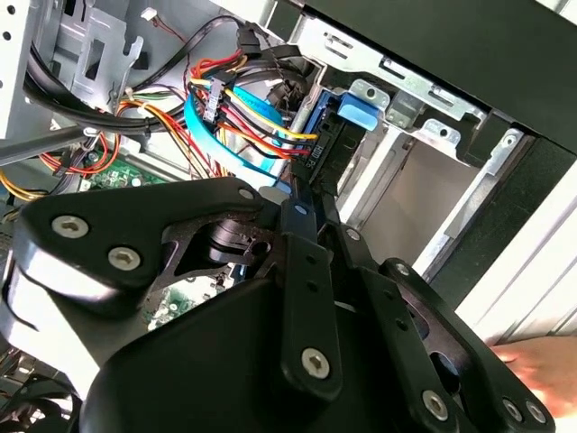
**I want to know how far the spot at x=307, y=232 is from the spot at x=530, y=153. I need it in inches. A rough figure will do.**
4

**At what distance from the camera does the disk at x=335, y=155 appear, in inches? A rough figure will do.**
6

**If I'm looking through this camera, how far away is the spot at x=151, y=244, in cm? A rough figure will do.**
8

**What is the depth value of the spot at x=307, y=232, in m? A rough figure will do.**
0.11

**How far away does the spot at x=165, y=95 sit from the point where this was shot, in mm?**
288

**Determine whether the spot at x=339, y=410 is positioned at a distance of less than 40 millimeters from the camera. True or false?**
false

